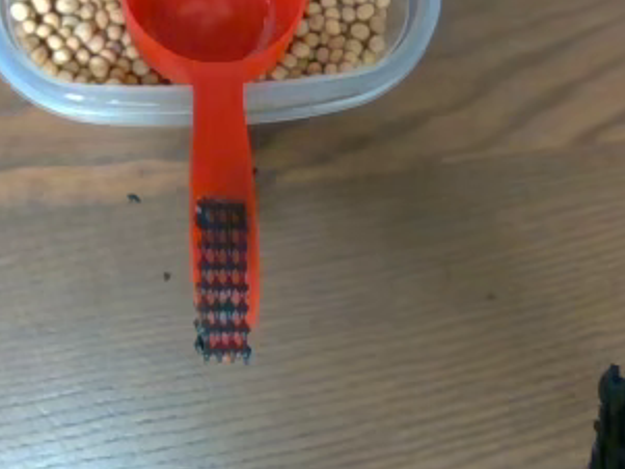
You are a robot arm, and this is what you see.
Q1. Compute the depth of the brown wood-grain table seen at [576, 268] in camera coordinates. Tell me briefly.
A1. Estimated at 32.6 centimeters.

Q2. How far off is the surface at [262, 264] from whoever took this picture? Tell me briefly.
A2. 29.2 centimeters, roughly.

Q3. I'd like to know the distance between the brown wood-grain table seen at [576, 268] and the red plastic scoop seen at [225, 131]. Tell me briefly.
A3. Best guess: 19.2 centimeters.

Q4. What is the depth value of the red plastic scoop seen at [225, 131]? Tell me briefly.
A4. Roughly 21.3 centimeters.

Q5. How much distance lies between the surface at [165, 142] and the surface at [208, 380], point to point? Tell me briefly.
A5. Looks like 10.4 centimeters.

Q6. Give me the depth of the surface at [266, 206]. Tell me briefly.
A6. Somewhere near 29.5 centimeters.

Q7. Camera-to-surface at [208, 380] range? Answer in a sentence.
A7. It's 28.2 centimeters away.

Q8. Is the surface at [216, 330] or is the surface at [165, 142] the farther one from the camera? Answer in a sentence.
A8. That's the surface at [165, 142].

